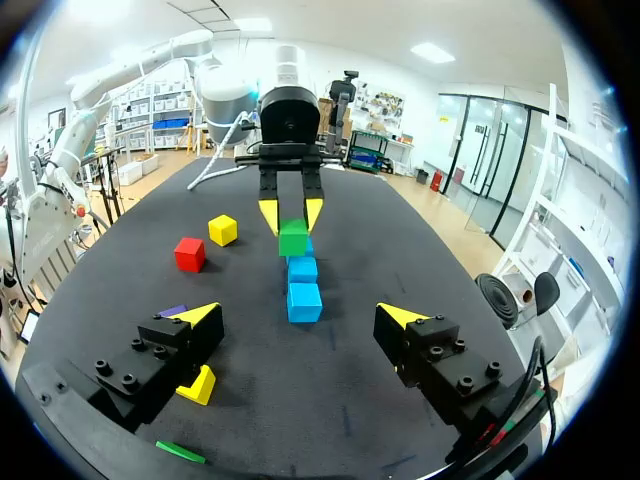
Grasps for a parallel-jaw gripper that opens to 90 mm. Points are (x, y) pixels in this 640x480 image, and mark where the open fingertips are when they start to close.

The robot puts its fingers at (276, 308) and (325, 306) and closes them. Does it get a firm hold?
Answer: Yes

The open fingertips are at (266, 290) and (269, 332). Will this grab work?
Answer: No

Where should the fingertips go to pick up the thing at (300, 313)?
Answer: [[277, 307], [325, 307]]

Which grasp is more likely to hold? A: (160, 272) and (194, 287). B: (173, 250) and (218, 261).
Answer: B

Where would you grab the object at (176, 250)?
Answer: [[172, 255], [213, 264]]

